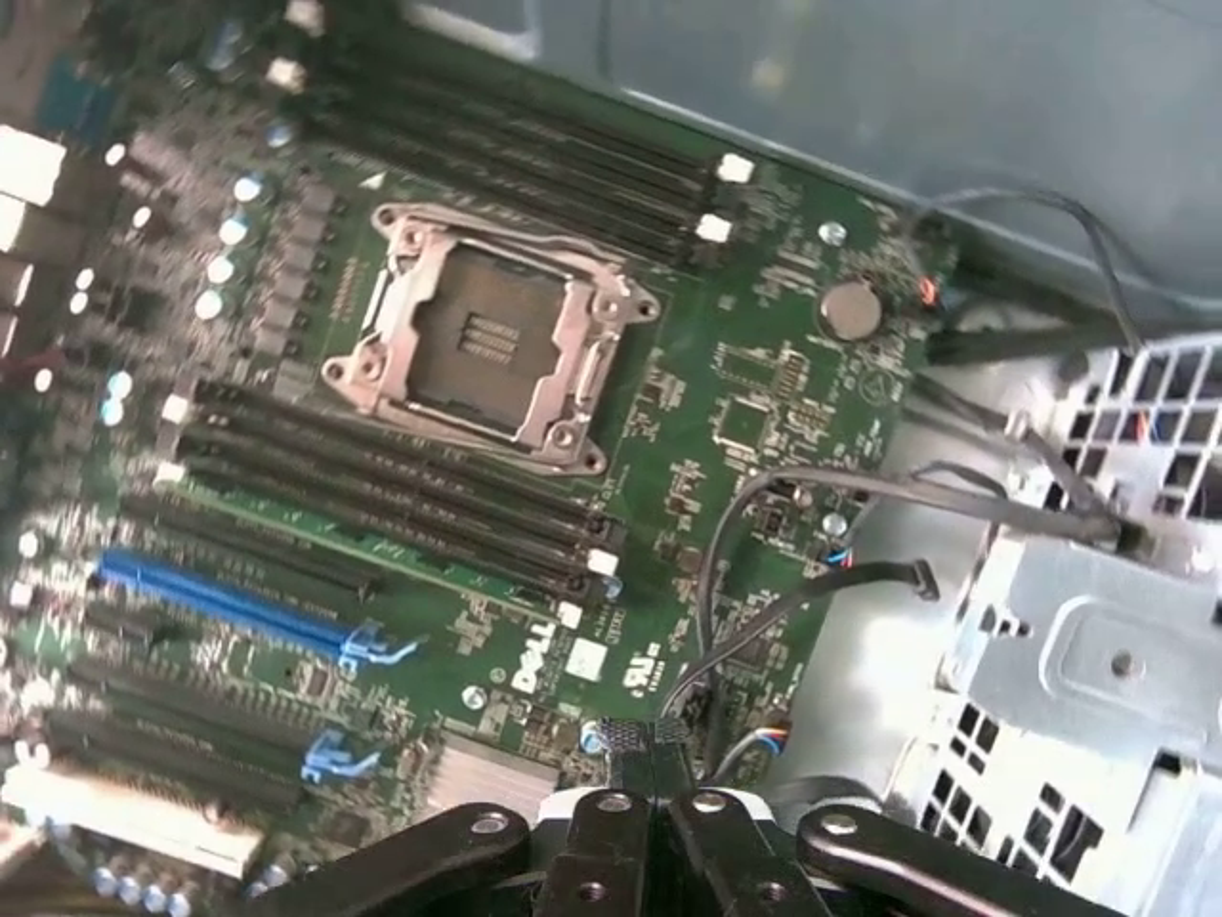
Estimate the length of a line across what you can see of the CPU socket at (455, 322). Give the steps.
True span ≈ 8.4 cm
Endpoints: (375, 295), (606, 374)
Span in pixels = √((606 - 375)² + (374 - 295)²) = 244 px
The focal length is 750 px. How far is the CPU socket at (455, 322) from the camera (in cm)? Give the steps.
Depth = focal length · true span / span in pixels = 750 · 8.4 / 244 = 25.8 cm
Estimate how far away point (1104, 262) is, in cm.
23.5
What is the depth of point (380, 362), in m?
0.254
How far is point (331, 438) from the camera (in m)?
0.260
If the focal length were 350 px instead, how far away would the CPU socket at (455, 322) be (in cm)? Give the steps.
Depth = focal length · true span / span in pixels = 350 · 8.4 / 244 = 12.0 cm
